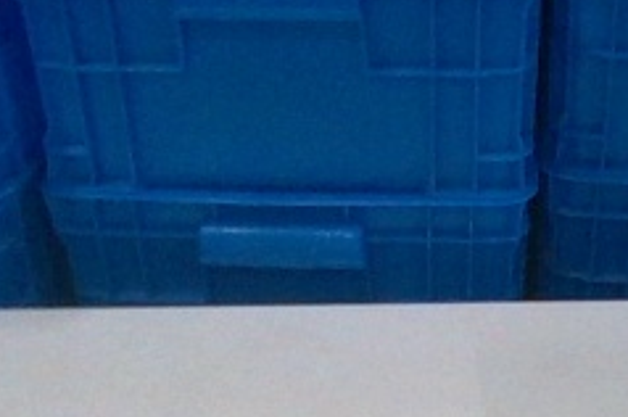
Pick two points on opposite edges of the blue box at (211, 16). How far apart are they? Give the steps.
Physical span ≈ 29.2 cm
Endpoints: (26, 15), (538, 20)
Span in the image = √((538 - 26)² + (20 - 15)²) = 512 px
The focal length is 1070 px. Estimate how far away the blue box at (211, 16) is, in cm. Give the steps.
Distance = focal length · physical span / span in the image = 1070 · 29.2 / 512 = 61.0 cm
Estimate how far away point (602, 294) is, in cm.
74.6
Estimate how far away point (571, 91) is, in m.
0.68
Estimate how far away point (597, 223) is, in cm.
71.7
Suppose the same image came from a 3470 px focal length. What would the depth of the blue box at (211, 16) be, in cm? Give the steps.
Distance = focal length · physical span / span in the image = 3470 · 29.2 / 512 = 197.9 cm
